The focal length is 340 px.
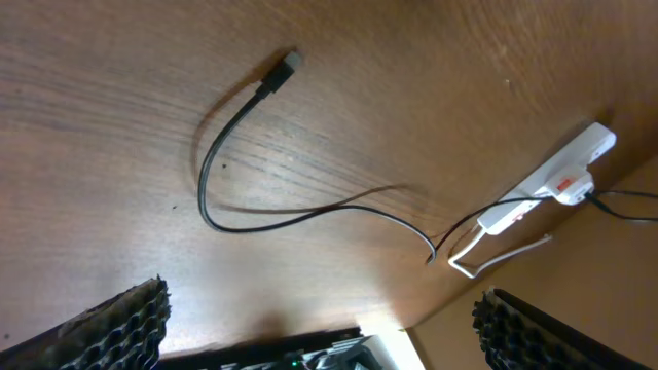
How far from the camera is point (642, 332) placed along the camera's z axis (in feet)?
2.091

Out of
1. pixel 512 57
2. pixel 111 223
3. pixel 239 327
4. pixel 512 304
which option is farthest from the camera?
pixel 239 327

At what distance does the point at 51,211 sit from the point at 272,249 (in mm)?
180

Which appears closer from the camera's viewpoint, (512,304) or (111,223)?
(512,304)

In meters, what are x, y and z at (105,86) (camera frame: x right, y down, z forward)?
(-0.110, -0.049, 0.163)

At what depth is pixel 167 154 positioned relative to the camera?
0.205 m

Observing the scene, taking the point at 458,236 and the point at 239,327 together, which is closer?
the point at 239,327

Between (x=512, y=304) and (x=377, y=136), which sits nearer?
(x=512, y=304)

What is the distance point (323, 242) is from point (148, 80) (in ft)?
0.795

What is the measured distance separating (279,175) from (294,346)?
0.416 m

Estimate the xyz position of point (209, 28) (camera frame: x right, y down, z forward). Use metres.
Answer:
(-0.059, -0.078, 0.164)

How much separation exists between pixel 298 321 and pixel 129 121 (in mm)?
419

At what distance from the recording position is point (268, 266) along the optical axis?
1.168 feet

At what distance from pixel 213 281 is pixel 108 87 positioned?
0.723 feet

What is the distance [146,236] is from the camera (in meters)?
0.248

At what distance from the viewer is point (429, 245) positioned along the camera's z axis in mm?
509

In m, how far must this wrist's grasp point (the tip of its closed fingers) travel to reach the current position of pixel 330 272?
0.345

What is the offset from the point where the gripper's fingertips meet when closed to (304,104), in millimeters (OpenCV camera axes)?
(-15, -87, 125)

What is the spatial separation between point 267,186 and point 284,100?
0.255 feet

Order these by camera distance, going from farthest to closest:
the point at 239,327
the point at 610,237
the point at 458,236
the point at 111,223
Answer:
the point at 610,237
the point at 458,236
the point at 239,327
the point at 111,223

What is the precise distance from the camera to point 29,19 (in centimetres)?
13.4

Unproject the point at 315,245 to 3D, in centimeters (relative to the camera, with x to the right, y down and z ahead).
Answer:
(-1.6, 6.4, 36.1)

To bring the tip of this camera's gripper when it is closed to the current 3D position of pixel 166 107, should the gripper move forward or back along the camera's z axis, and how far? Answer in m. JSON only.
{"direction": "forward", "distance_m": 0.088}

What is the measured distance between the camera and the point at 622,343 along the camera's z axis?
2.135 ft

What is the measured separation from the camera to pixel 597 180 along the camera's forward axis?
0.640 m

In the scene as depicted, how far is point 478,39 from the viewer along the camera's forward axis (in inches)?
9.61

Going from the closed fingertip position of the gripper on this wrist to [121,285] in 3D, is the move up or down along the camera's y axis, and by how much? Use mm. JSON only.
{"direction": "down", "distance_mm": 50}
